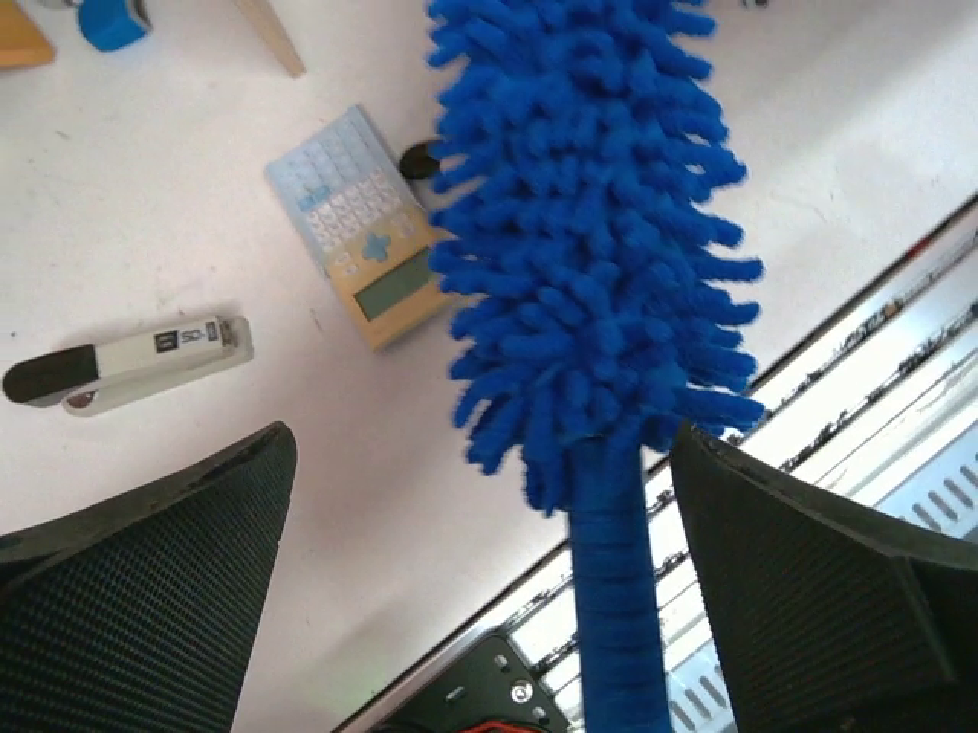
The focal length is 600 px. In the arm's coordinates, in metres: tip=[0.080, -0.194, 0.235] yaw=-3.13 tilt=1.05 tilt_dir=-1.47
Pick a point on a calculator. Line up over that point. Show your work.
Calculator: at (359, 229)
Going straight down, the gripper lands at: (497, 442)
Gap right in the picture ~ -0.121 m
Gap up in the picture ~ 0.151 m
Picture right, in the arm's axes = (cos(yaw), sin(yaw)) = (cos(-3.13), sin(-3.13)) = (-1.000, -0.012)
Picture up, in the arm's axes = (-sin(yaw), cos(yaw)) = (0.012, -1.000)
Move = gap right * picture right + gap up * picture up = -0.121 * (-1.000, -0.012) + 0.151 * (0.012, -1.000) = (0.123, -0.150) m
New position = tip + move = (0.080, -0.194) + (0.123, -0.150) = (0.203, -0.344) m
Distance to move = sqrt(0.123**2 + (-0.150)**2) = 0.194 m
Lined up before the move (within 0.02 m)? 0.194 >= 0.02, so no
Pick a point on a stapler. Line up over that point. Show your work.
Stapler: at (130, 365)
Going straight down, the gripper lands at: (497, 442)
Gap right in the picture ~ -0.265 m
Gap up in the picture ~ 0.059 m
Picture right, in the arm's axes = (cos(yaw), sin(yaw)) = (cos(-3.13), sin(-3.13)) = (-1.000, -0.012)
Picture up, in the arm's axes = (-sin(yaw), cos(yaw)) = (0.012, -1.000)
Move = gap right * picture right + gap up * picture up = -0.265 * (-1.000, -0.012) + 0.059 * (0.012, -1.000) = (0.266, -0.056) m
New position = tip + move = (0.080, -0.194) + (0.266, -0.056) = (0.346, -0.250) m
Distance to move = sqrt(0.266**2 + (-0.056)**2) = 0.272 m
Lined up before the move (within 0.02 m)? 0.272 >= 0.02, so no
